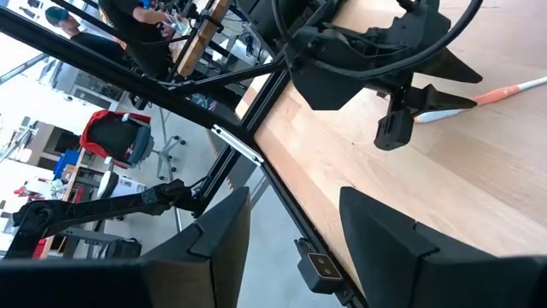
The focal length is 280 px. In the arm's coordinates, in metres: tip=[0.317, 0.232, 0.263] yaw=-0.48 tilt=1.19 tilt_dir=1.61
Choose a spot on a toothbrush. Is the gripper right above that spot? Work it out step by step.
Toothbrush: pixel (500, 93)
Where the gripper would land: (515, 275)
Gap right in the image ≈ 0.060 m (as if seen from straight overhead; perspective puts the point's pixel left of the landing spot)
Gap up in the image ≈ 0.188 m
Image right, in the arm's axes = (cos(yaw), sin(yaw)) = (cos(-0.48), sin(-0.48)) = (0.887, -0.462)
Image up, in the arm's axes = (-sin(yaw), cos(yaw)) = (0.462, 0.887)
Move = gap right · image right + gap up · image up = 0.060 · (0.887, -0.462) + 0.188 · (0.462, 0.887) = (0.140, 0.139) m
New position = tip + move = (0.317, 0.232) + (0.140, 0.139) = (0.457, 0.371) m
Distance to move = √(0.140² + 0.139²) = 0.197 m
Lined up (within 0.02 m)? 0.197 ≥ 0.02, so no
